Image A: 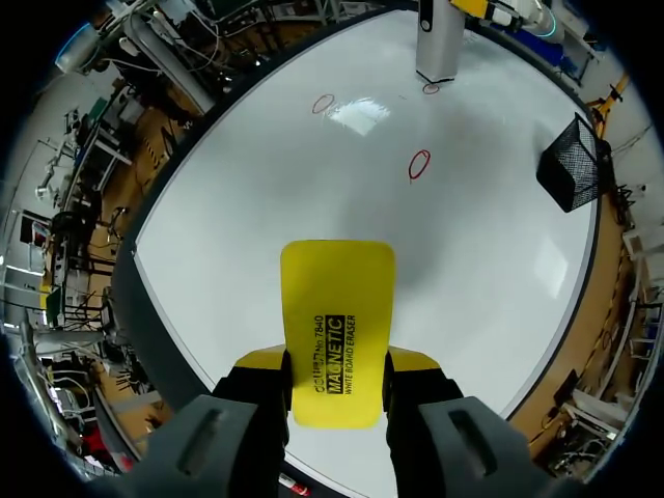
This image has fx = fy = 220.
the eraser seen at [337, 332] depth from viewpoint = 8.9 cm
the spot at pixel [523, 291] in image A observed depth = 16.6 cm
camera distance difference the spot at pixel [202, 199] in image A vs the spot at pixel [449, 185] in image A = 5.3 cm
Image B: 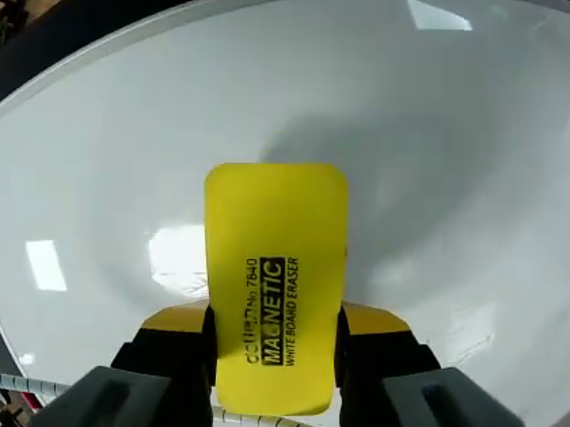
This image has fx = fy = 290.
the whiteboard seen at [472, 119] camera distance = 13.5 cm
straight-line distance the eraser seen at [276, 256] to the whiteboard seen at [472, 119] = 13.9 cm
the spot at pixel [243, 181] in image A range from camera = 24.2 cm
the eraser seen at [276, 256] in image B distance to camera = 9.0 cm
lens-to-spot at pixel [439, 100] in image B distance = 13.5 cm
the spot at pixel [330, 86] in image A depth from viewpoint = 24.8 cm
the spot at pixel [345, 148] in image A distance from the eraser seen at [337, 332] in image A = 20.4 cm
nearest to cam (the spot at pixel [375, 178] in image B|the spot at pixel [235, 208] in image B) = the spot at pixel [235, 208] in image B
